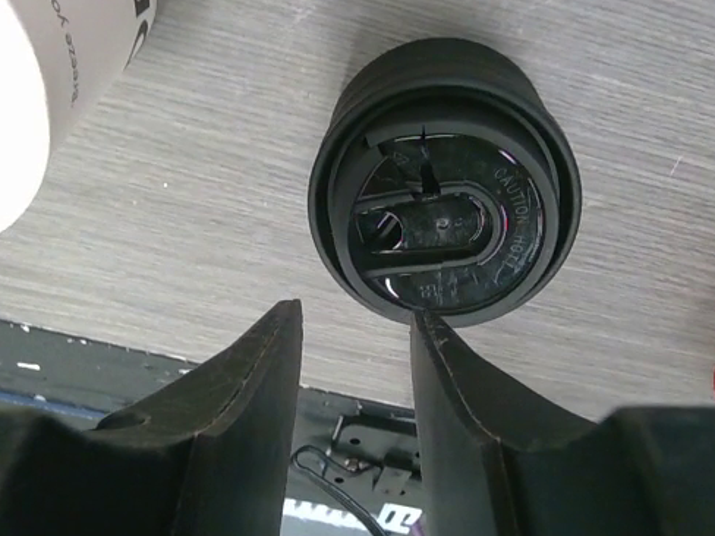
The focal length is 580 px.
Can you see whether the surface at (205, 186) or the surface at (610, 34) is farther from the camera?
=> surface at (205, 186)
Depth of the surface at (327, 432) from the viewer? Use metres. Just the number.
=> 0.348
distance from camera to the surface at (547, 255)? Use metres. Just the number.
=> 0.177
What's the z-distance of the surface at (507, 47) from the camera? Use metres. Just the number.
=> 0.211
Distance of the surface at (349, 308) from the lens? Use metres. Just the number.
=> 0.289
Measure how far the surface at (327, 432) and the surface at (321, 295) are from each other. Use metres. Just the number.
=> 0.107
